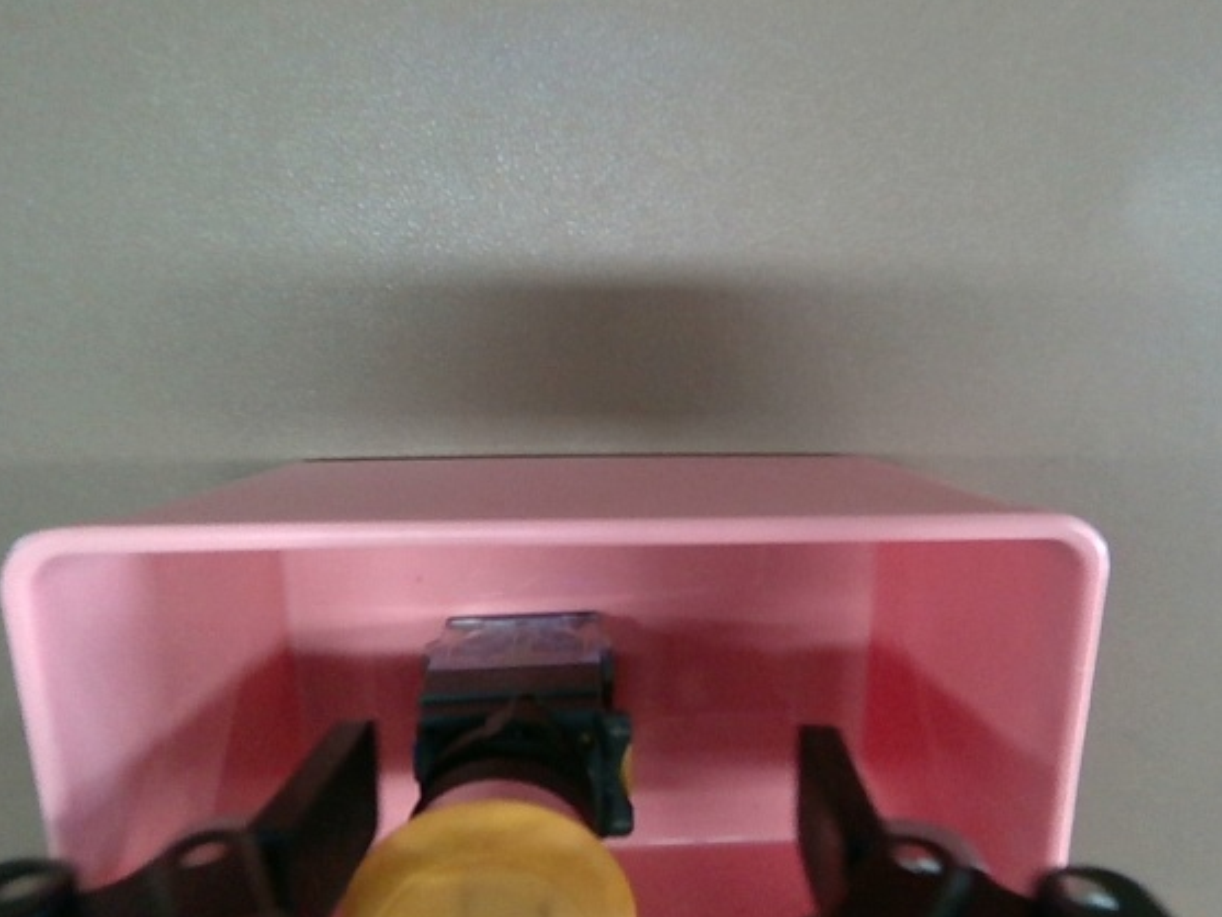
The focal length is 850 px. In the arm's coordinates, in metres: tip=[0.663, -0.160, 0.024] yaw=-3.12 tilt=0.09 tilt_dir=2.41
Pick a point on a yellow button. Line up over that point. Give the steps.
Yellow button: at (488, 911)
Going straight down, the gripper lands at: (594, 757)
Error right in the image ≈ -0.014 m
Error up in the image ≈ 0.012 m, ignoring height (the point only appears below the landing spot because of the viewpoint)
Image right, in the arm's axes = (cos(yaw), sin(yaw)) = (cos(-3.12), sin(-3.12)) = (-1.000, -0.022)
Image up, in the arm's axes = (-sin(yaw), cos(yaw)) = (0.022, -1.000)
Move = error right × image right + error up × image up = -0.014 × (-1.000, -0.022) + 0.012 × (0.022, -1.000) = (0.014, -0.012) m
New position = tip + move = (0.663, -0.160) + (0.014, -0.012) = (0.677, -0.172) m
Distance to move = √(0.014² + (-0.012)²) = 0.018 m
Already lined up (within 0.02 m)? 0.018 < 0.02, so yes
